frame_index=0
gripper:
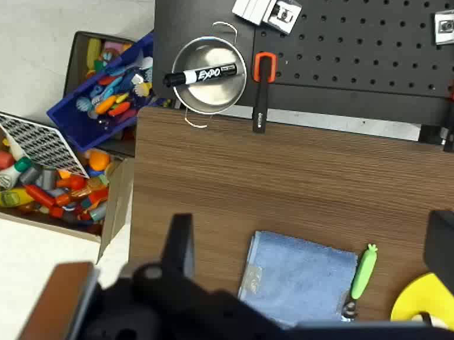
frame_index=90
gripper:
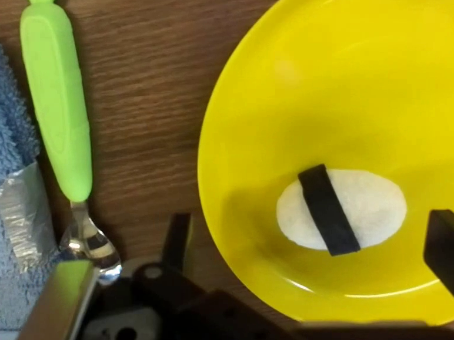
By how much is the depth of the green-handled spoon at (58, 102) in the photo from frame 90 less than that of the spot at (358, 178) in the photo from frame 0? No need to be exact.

478 mm

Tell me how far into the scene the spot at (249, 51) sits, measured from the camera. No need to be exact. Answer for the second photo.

192 mm

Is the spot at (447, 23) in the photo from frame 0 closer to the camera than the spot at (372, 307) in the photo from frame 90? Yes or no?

No

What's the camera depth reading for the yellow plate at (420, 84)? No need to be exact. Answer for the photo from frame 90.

205 mm

